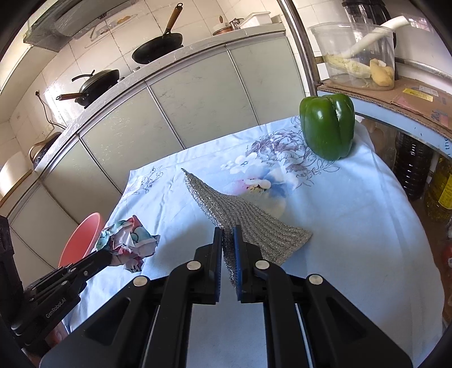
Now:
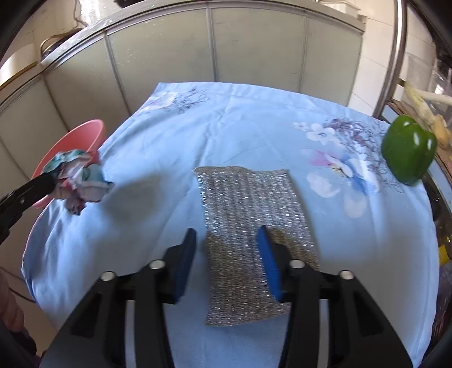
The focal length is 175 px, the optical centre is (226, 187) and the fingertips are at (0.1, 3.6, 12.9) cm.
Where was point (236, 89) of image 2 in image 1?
[179, 156]
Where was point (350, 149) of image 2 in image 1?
[271, 161]
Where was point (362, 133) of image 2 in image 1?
[282, 139]
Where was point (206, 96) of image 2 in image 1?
[160, 172]
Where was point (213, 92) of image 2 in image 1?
[165, 166]
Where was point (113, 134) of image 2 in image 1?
[107, 222]
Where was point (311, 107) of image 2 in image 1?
[235, 143]
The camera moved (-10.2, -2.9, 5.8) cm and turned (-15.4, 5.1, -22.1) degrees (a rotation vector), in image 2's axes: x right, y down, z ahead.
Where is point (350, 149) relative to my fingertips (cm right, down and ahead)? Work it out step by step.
In image 1: (271, 161)
Lens distortion: too large to triangulate
Depth: about 19.2 cm
Right of the camera: about 17.1 cm
Down from the camera: about -5.3 cm
From the fingertips = (right, down, depth) - fingertips = (17.1, -5.3, 19.2) - (0.1, 3.6, 12.9) = (17.0, -8.9, 6.3) cm
Is that point where the fingertips would close? no
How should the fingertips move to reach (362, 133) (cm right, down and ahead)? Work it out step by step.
In image 1: (282, 139)
Lens distortion: too large to triangulate
Depth: about 20.2 cm
Right of the camera: about 21.2 cm
Down from the camera: about -8.4 cm
From the fingertips = (right, down, depth) - fingertips = (21.2, -8.4, 20.2) - (0.1, 3.6, 12.9) = (21.1, -12.0, 7.3) cm
Is that point where the fingertips would close? no
